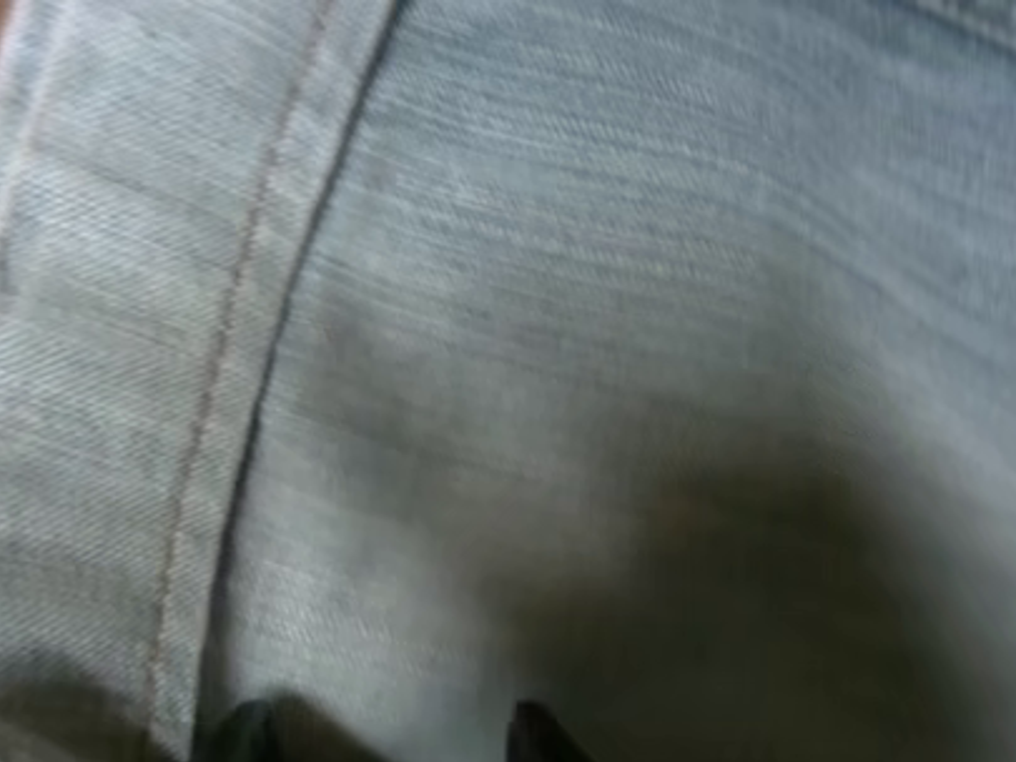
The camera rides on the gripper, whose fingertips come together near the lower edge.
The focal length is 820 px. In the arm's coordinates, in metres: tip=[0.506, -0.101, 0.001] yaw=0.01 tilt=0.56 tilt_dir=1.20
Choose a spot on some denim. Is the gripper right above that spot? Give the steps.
Denim: pixel (573, 352)
Spot straight below the gripper: (379, 729)
Gap right in the image ≈ 0.026 m
Gap up in the image ≈ 0.048 m
Image right, in the arm's axes = (cos(yaw), sin(yaw)) = (cos(0.01), sin(0.01)) = (1.000, 0.010)
Image up, in the arm's axes = (-sin(yaw), cos(yaw)) = (-0.010, 1.000)
Move = gap right * image right + gap up * image up = 0.026 * (1.000, 0.010) + 0.048 * (-0.010, 1.000) = (0.026, 0.048) m
Target = tip + move = (0.506, -0.101) + (0.026, 0.048) = (0.532, -0.053) m
Distance to move = sqrt(0.026^2 + 0.048^2) = 0.055 m
Lined up (within 0.02 m)? 0.055 >= 0.02, so no
